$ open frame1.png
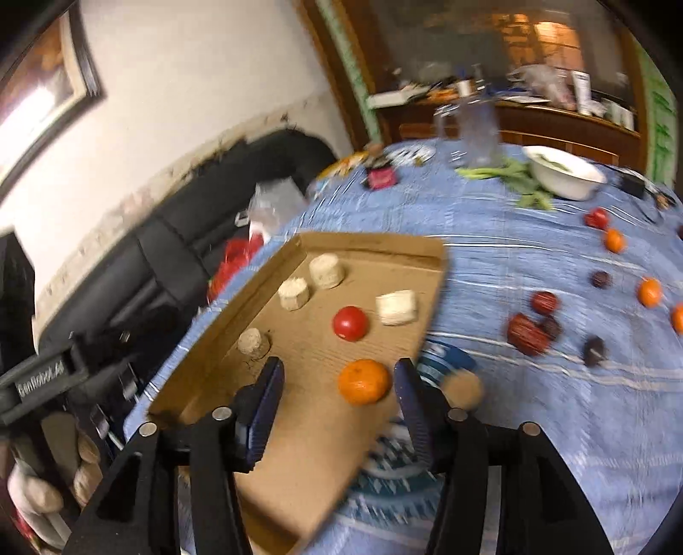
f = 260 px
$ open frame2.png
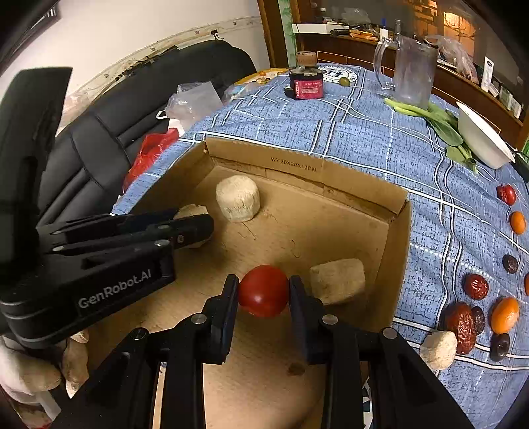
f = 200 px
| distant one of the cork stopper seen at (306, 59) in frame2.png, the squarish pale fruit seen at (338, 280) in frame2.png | The cork stopper |
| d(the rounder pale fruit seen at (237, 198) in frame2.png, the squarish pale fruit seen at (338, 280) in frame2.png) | 9.3 centimetres |
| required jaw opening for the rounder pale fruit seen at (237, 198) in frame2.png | 3.4 centimetres |
